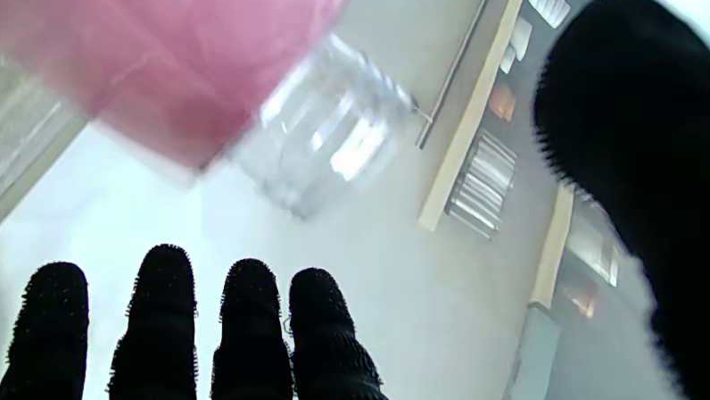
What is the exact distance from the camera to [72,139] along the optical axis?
497 mm

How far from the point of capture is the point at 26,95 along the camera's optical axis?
274 millimetres

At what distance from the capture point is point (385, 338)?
630mm

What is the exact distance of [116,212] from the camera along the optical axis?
50.5 cm

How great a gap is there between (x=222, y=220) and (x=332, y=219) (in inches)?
5.76

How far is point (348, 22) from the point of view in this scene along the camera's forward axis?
0.742 meters

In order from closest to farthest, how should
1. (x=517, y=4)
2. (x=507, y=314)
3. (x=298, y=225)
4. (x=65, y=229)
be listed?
(x=65, y=229) < (x=298, y=225) < (x=507, y=314) < (x=517, y=4)

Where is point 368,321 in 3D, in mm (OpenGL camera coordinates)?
(13, -150, -623)

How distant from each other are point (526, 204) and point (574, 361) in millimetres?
230

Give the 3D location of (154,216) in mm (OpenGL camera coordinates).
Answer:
(-229, -19, -528)

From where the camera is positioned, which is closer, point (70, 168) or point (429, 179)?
point (70, 168)

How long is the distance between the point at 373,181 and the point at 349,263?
12.3 centimetres

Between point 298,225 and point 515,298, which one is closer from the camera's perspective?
point 298,225

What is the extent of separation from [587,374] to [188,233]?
1.953 ft

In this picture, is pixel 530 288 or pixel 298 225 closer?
pixel 298 225

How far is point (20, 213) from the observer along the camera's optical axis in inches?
17.68

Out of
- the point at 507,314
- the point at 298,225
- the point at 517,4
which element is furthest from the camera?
the point at 517,4

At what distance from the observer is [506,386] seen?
2.273 feet

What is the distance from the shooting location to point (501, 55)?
890 mm

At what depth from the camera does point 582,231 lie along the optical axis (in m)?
0.858

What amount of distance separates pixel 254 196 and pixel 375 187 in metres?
0.174

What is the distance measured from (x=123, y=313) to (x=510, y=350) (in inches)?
19.96

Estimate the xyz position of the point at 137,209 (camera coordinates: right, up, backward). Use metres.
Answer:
(-0.246, -0.011, -0.519)
